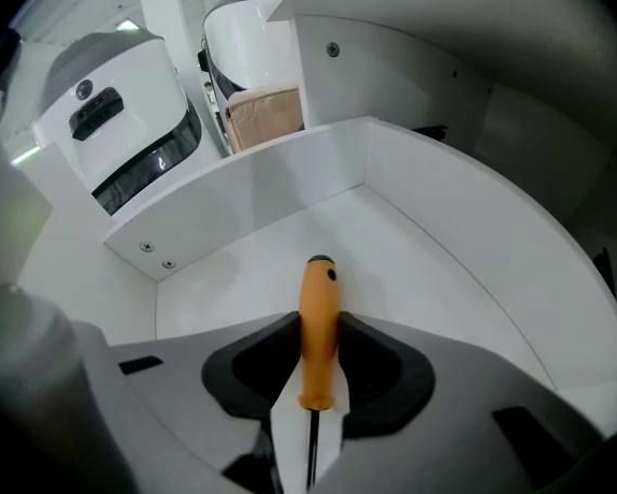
does the camera sit more than 0.05m from the screwdriver at (317, 324)
Answer yes or no. -> Yes.
The open drawer at (428, 255) and the screwdriver at (317, 324): distance? [m] Roughly is fine. Answer in a sentence. -> Taking depth into account, the open drawer at (428, 255) and the screwdriver at (317, 324) are 0.12m apart.
What is the distance between the camera and the open drawer at (428, 255)? [m] Roughly is fine. Answer in a sentence. -> The distance from the camera to the open drawer at (428, 255) is 0.13m.
Checking: how far is the spot at pixel (360, 245) from my camera right now? [m] Roughly is fine. Answer in a sentence. -> The distance from the camera to the spot at pixel (360, 245) is 0.15m.
Where along the depth axis is the spot at pixel (413, 119), counting from the camera? [m] Roughly is fine. Answer in a sentence. -> From the viewpoint of this photo, the spot at pixel (413, 119) is 0.17m away.
Would you say the spot at pixel (259, 121) or the spot at pixel (299, 154) is farther from the camera? Answer in a sentence. -> When the spot at pixel (259, 121) and the spot at pixel (299, 154) are compared by camera distance, the farther is the spot at pixel (259, 121).
Depth to the spot at pixel (314, 143), please. [m] Roughly is fine. Answer in a sentence. -> The camera is separated from the spot at pixel (314, 143) by 0.13m.
More than 0.26m between the camera and the spot at pixel (185, 348)? Answer yes or no. -> No.
